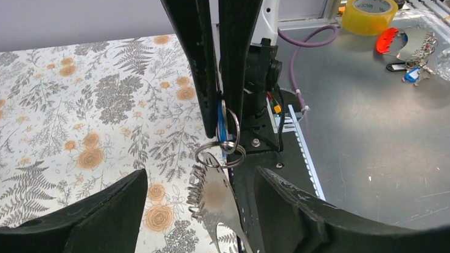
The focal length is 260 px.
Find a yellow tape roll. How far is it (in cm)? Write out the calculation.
Position in the image: (370, 10)
Endpoints: (345, 7), (390, 22)
Size in pixels = sqrt((390 - 345)^2 + (22 - 7)^2) = 47 px
Real size ≈ 10.3 cm
Depth = focal length * real size / size in pixels = 260 * 10.3 / 47 = 57.0 cm
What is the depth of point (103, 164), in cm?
44.3
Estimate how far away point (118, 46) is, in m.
0.66
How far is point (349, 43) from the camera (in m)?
0.59
